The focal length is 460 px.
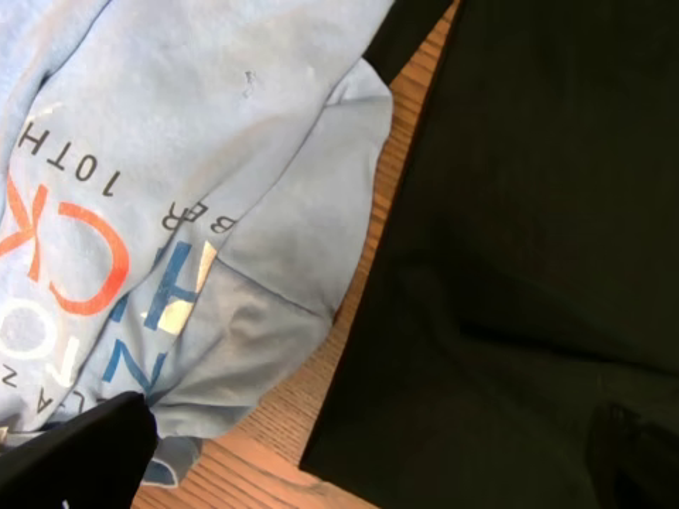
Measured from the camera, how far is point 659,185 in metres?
0.22

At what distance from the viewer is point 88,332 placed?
0.25m

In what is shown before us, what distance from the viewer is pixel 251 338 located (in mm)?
253

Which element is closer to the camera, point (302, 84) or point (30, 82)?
point (302, 84)

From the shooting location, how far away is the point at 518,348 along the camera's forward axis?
23.8 centimetres

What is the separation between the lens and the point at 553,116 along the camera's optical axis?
0.739ft

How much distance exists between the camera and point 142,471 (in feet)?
0.32

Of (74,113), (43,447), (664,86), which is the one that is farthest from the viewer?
(74,113)

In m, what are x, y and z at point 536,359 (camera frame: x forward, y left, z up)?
(0.236, -0.105, -0.056)

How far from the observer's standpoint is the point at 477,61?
23.1 cm

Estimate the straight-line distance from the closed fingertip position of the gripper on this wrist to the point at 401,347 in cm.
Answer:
15.9

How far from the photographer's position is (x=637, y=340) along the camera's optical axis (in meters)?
0.23

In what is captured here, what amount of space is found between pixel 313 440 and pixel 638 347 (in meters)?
0.18

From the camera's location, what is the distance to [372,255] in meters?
0.25

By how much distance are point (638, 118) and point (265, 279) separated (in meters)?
0.21

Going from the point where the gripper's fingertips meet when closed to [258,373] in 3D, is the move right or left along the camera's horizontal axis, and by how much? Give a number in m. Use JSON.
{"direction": "left", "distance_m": 0.049}

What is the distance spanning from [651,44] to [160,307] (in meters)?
0.29

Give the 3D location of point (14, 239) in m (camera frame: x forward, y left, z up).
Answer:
(0.257, 0.174, 0.008)

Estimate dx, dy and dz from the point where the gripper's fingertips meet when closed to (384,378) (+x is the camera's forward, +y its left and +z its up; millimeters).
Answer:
(159, -19, -35)

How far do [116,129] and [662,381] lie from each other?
0.30m

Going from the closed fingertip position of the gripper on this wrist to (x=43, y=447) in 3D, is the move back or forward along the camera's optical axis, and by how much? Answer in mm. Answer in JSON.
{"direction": "back", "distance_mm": 25}

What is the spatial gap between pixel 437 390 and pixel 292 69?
182mm

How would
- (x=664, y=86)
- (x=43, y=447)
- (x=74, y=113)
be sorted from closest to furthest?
(x=43, y=447), (x=664, y=86), (x=74, y=113)

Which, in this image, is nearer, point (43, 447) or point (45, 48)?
point (43, 447)

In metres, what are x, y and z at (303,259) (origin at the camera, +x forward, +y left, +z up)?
(0.250, 0.019, -0.003)

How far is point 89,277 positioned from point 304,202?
11.6 cm

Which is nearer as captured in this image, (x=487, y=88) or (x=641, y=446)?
(x=641, y=446)
